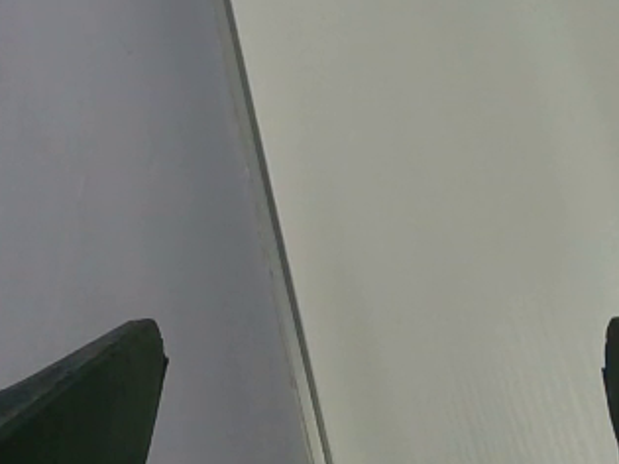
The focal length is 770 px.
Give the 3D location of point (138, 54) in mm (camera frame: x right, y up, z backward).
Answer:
(-112, 118, -522)

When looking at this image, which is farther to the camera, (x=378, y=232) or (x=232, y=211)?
(x=232, y=211)

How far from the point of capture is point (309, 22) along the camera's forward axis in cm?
47.9

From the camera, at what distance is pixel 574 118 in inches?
14.69

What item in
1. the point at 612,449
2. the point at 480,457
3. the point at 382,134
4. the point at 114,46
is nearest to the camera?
the point at 612,449

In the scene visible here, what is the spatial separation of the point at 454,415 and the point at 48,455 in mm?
338

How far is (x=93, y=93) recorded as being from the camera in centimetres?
48.3

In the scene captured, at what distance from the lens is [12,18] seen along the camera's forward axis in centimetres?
45.7

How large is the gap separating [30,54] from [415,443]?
31.2 cm

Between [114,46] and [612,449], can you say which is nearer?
[612,449]

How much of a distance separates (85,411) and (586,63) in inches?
12.84

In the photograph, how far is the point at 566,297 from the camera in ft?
1.229

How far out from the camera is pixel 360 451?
0.450 metres

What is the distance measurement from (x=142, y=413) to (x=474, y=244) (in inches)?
11.55

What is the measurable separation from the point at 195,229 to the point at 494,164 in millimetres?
207

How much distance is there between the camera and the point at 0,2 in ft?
1.486

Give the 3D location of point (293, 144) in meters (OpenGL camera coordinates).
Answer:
(-0.009, 0.055, -0.486)

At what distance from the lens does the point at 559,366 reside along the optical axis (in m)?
0.376

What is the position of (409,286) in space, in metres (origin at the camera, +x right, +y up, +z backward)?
(0.057, -0.031, -0.432)

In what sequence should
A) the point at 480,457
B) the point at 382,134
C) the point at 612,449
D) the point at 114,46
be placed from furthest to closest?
the point at 114,46
the point at 382,134
the point at 480,457
the point at 612,449

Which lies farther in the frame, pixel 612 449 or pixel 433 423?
pixel 433 423

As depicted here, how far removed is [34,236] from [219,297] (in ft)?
0.419

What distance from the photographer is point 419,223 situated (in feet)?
1.404
